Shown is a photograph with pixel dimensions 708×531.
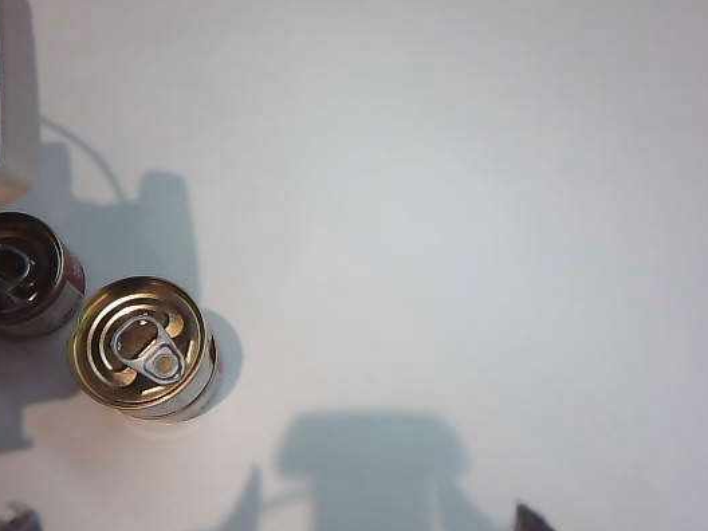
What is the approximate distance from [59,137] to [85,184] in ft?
0.109

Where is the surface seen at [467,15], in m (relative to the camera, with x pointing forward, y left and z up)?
(0.398, -0.073, 0.160)

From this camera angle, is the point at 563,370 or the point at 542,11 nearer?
the point at 563,370

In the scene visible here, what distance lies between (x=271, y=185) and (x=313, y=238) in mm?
39

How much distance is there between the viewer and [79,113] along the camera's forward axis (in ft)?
1.140

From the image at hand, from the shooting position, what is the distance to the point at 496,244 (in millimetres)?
350

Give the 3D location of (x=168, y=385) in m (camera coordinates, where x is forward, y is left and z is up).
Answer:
(0.238, 0.073, -0.047)

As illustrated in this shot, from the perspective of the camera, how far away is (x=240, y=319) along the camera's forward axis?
0.320 meters

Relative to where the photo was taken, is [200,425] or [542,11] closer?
[200,425]

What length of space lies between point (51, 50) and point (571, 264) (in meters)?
0.328

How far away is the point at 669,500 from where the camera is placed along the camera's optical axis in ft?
1.037

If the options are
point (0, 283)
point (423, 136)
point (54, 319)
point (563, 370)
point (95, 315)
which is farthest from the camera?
point (423, 136)

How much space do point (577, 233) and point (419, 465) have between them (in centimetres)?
16.1

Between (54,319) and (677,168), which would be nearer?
(54,319)

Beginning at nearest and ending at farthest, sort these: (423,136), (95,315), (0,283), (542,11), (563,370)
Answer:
(95,315) < (0,283) < (563,370) < (423,136) < (542,11)

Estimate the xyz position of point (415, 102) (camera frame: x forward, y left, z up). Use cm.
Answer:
(37.4, -3.7, 9.9)

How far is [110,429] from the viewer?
296 millimetres

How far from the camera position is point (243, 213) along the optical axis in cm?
33.9

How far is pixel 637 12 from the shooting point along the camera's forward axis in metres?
0.414

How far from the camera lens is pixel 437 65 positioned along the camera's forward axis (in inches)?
15.12

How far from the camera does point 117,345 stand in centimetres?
24.1

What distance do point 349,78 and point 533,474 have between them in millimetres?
247

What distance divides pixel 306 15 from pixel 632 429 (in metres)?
0.306
